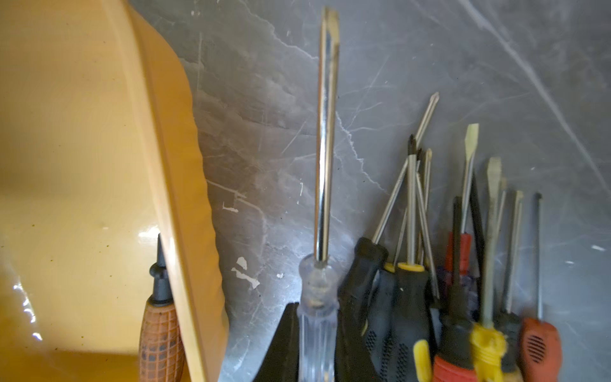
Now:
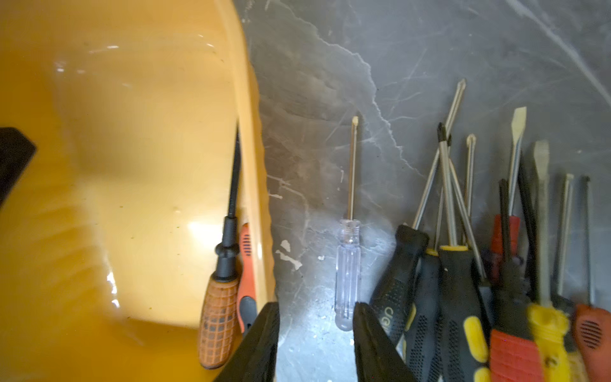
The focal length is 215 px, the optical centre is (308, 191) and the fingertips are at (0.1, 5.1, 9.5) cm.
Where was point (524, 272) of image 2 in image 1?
[474, 289]
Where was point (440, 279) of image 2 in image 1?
[394, 298]
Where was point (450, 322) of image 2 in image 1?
[400, 345]
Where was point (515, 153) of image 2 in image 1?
[468, 171]
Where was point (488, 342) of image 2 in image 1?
[433, 367]
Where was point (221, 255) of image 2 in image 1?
[156, 276]
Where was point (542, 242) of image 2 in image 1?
[489, 262]
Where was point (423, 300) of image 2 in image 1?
[375, 317]
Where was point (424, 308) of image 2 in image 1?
[375, 324]
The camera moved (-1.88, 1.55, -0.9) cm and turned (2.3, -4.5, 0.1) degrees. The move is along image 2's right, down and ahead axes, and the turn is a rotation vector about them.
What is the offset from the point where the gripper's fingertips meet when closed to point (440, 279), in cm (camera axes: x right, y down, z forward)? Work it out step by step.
Same point in image 1: (394, 298)
Lens distortion: small
Without the rotation = (394, 298) rotated by (-2.3, 4.5, -0.1) degrees = (417, 313)
Disparity in y = 313 - 279 = 34 px
Pixels from centre = 313 - 191 = 122 px
Depth = (focal length * move down - pixels from centre * move ahead) / disparity = (215 * 1.55 - 122 * (-0.9)) / 34 = (333.25 - (-109.8)) / 34 = 443.05 / 34 = 13.0 cm
Right of the camera: about 8.0 cm
Down from the camera: about 4.9 cm
Offset = (right, down, depth) - fingertips = (8.0, 4.9, 13.0) - (0.1, 5.1, 9.5) = (7.9, -0.2, 3.5) cm
Between the fingers? no
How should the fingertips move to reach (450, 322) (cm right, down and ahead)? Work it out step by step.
Same point in image 1: (400, 345)
Lens distortion: small
Without the rotation = (400, 345) rotated by (-2.3, 4.5, -0.1) degrees = (424, 365)
Disparity in y = 365 - 322 = 43 px
Pixels from centre = 365 - 191 = 174 px
Depth = (focal length * move down - pixels from centre * move ahead) / disparity = (215 * 1.55 - 174 * (-0.9)) / 43 = (333.25 - (-156.6)) / 43 = 489.85 / 43 = 11.4 cm
Right of the camera: about 7.5 cm
Down from the camera: about 6.5 cm
Offset = (right, down, depth) - fingertips = (7.5, 6.5, 11.4) - (0.1, 5.1, 9.5) = (7.4, 1.4, 1.9) cm
Between the fingers? no
